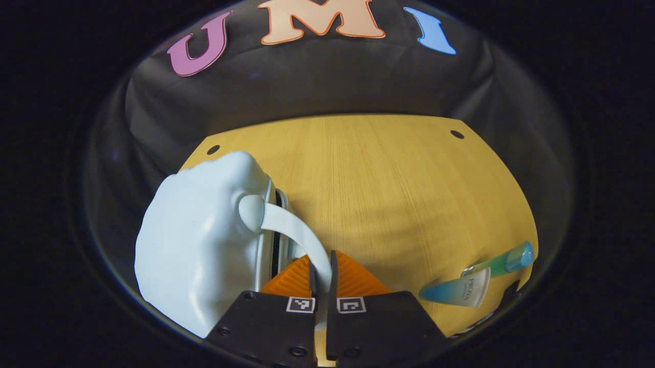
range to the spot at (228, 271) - 10.1 cm
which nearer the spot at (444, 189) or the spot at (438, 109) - The spot at (444, 189)
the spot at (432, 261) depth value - 18.5 cm
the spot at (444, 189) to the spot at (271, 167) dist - 37.1 cm
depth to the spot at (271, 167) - 34.9 cm
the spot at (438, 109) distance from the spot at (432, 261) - 58.4 cm
